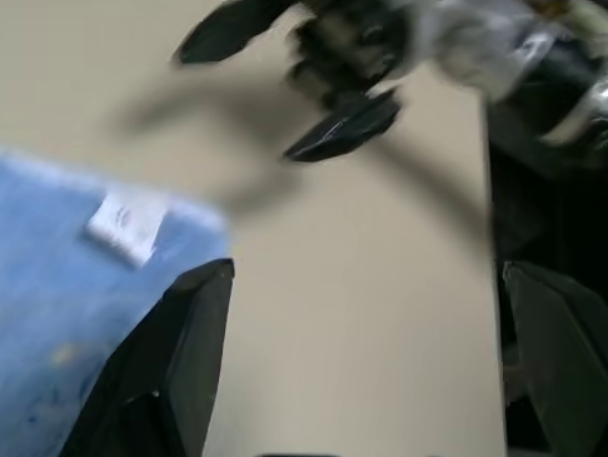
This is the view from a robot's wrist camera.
Pixel (469, 51) is at a depth of 0.30 m.
In this image, the depth of pixel (169, 58) is roughly 0.32 m.
A straight line from pixel (131, 443) to pixel (370, 26) would be 0.23 m long.
